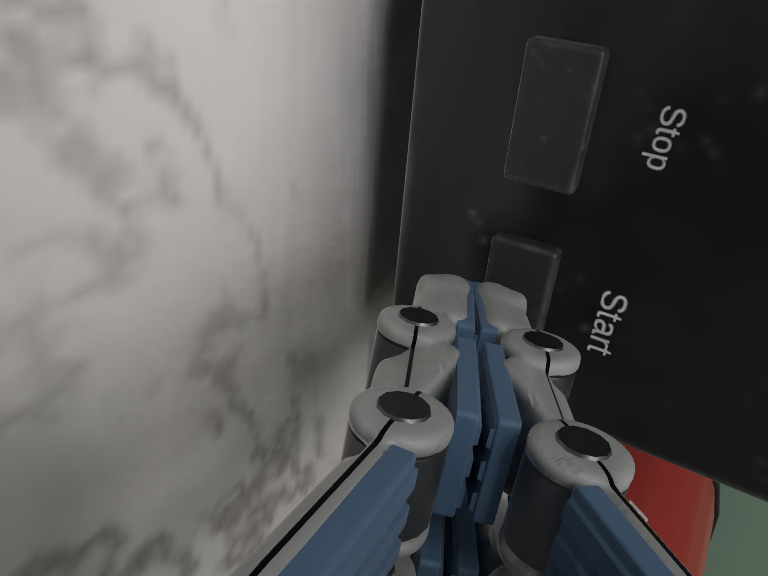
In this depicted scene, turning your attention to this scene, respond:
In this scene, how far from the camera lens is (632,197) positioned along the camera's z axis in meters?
0.138

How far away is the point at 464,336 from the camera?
129mm

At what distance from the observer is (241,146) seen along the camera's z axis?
0.130m

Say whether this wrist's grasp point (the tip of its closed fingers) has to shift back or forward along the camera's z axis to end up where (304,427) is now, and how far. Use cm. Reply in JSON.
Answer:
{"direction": "forward", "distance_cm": 4.9}

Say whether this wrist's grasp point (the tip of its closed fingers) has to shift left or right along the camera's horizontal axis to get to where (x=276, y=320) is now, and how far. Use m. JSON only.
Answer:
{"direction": "left", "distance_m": 0.042}

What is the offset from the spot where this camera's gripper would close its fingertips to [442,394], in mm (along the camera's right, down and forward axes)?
(-5, -8, -36)

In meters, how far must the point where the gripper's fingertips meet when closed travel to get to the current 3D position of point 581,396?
0.039

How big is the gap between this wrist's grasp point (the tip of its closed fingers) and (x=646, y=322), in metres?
0.047

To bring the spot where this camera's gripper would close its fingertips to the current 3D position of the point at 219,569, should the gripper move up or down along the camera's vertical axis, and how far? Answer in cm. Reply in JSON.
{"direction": "down", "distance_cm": 5.0}

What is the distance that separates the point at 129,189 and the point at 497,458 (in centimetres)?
7.3

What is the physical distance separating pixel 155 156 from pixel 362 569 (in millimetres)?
75

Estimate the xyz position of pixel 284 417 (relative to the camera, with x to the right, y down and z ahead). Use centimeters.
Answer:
(-2.7, 3.6, 18.2)

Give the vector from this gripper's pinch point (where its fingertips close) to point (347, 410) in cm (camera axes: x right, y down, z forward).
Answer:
(-2.7, 1.5, 7.3)

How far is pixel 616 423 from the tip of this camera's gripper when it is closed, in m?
0.046

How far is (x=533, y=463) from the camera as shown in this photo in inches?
3.55

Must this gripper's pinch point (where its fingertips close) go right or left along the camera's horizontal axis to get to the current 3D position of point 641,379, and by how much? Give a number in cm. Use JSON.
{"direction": "right", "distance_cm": 4.5}

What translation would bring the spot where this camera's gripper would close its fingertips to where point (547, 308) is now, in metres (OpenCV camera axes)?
(0.024, -0.021, 0.011)

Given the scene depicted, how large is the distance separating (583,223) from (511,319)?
0.099 feet

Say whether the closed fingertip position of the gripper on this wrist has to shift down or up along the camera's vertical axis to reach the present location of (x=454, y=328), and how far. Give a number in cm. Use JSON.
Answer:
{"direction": "up", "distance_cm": 1.8}

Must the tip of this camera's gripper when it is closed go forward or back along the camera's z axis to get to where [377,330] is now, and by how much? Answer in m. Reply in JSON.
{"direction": "back", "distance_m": 0.021}
